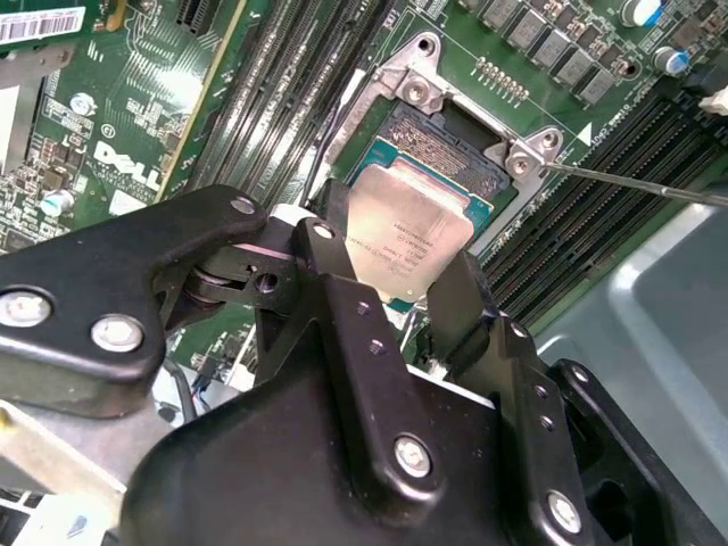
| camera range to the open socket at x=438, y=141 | 16.3 cm |
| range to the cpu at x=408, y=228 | 14.7 cm |
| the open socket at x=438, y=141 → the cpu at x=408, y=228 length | 3.8 cm |
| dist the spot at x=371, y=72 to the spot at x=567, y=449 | 12.7 cm |
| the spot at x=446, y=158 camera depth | 16.6 cm |
